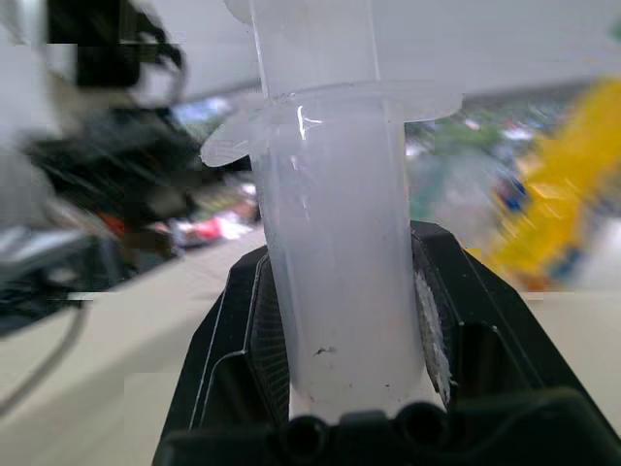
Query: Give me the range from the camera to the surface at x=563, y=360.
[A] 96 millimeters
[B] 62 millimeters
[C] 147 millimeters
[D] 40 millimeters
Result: [B]
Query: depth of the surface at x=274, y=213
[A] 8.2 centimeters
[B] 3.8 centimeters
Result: [A]
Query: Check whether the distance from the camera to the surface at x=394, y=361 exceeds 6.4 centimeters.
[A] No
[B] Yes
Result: [B]
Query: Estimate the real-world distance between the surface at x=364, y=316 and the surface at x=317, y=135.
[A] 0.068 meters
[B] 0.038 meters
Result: [B]
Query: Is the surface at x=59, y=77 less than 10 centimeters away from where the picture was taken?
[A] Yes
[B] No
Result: [B]
